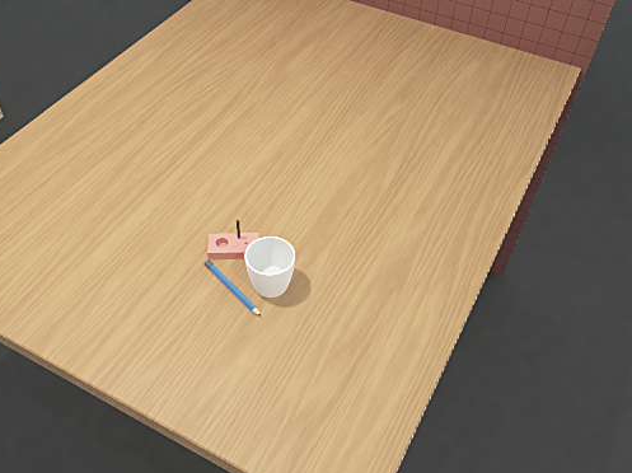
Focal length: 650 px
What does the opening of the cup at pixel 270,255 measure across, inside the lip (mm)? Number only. 60
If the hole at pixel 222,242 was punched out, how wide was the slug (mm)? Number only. 18
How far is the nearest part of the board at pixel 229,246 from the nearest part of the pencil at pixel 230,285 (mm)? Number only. 6
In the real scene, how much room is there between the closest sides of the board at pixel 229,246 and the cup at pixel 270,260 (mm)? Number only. 20
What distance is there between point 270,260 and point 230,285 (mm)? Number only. 62
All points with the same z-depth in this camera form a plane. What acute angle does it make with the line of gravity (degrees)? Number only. 48
